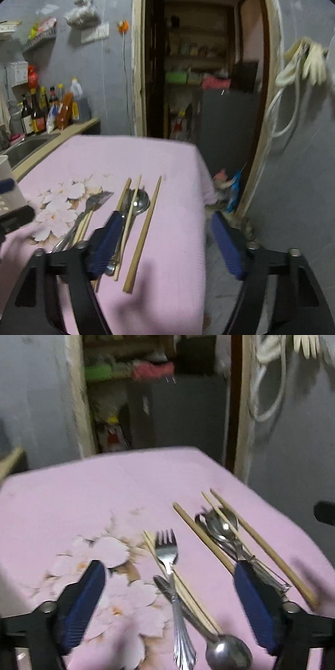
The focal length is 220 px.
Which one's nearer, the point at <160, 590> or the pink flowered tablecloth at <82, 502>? point at <160, 590>
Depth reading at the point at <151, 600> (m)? 0.191
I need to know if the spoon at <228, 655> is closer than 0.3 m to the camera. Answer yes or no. Yes
